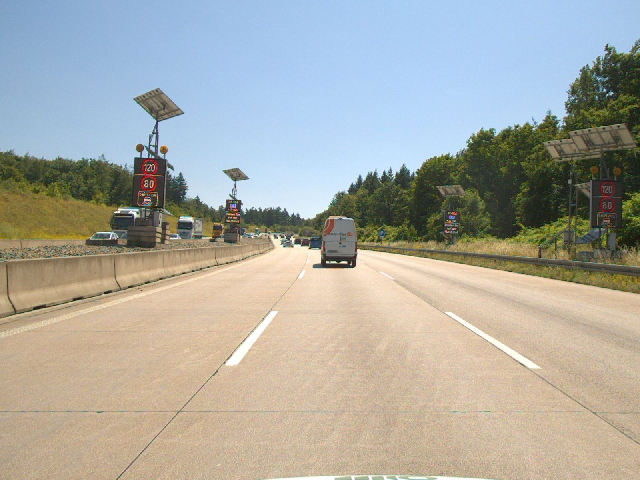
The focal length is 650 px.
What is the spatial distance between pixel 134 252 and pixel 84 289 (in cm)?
866

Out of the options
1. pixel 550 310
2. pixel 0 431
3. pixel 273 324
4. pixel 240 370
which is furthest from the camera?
pixel 550 310

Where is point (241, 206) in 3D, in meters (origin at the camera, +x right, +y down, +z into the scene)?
(-7.21, -2.97, 59.65)

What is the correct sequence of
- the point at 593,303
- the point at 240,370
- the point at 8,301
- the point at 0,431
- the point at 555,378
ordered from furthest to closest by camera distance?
the point at 593,303, the point at 8,301, the point at 240,370, the point at 555,378, the point at 0,431

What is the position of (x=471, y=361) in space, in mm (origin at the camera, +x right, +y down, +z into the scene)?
(1917, 1468, 8082)

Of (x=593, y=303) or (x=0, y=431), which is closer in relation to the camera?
(x=0, y=431)

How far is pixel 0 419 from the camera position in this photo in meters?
5.64

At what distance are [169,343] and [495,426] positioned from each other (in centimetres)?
576

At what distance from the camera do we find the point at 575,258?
2789cm

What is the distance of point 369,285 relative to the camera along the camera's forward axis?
22.2 metres

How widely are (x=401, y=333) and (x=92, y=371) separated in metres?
5.00

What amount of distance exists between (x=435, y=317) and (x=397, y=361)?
189 inches

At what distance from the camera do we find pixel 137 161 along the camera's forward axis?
2851cm

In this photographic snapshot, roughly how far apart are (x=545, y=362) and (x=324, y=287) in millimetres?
13413

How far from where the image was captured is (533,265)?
99.7 ft

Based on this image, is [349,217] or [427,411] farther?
[349,217]

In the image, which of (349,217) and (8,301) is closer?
(8,301)

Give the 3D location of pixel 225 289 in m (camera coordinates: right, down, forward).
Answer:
(-2.91, 1.43, 20.05)

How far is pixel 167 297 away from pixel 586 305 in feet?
34.7

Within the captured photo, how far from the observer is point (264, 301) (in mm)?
16296

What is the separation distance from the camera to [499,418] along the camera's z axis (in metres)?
5.57

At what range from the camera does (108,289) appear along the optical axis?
59.7 feet

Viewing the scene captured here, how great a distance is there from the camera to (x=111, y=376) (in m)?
7.42
